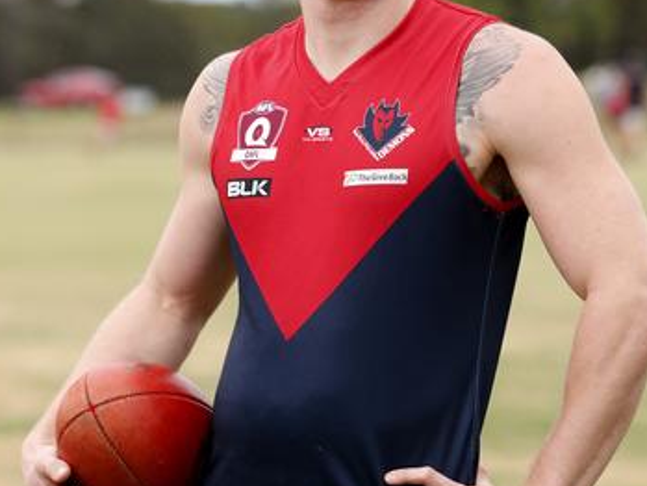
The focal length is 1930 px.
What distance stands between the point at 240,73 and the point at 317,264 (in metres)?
0.45

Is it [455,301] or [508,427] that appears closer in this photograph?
[455,301]

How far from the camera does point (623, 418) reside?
3182 millimetres

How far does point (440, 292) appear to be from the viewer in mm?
3181

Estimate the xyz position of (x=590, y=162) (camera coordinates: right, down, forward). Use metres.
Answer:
(0.43, -0.13, 3.13)

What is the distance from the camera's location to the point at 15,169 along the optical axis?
1512 inches

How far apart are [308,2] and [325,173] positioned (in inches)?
12.1

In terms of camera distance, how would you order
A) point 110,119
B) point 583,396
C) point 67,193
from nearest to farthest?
point 583,396
point 67,193
point 110,119

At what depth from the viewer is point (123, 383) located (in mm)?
3568

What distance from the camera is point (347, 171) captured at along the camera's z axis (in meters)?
3.20

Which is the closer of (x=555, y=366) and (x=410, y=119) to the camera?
(x=410, y=119)

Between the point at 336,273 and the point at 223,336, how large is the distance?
32.7 ft

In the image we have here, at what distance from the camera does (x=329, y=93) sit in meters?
3.28

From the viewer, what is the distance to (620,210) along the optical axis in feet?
10.2

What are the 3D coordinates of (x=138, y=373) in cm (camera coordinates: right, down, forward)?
(-34, 24, 360)

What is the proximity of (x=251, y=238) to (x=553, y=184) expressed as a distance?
539 mm

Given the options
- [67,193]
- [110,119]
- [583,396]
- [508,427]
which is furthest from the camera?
[110,119]

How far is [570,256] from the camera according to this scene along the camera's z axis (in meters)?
3.15

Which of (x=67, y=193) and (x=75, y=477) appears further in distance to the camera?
(x=67, y=193)

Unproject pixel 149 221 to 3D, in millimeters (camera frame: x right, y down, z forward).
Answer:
(-2152, -263, 23847)

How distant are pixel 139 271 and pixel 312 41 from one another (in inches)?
568

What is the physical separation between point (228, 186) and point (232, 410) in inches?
15.3

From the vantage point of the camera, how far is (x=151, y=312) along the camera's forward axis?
3697mm
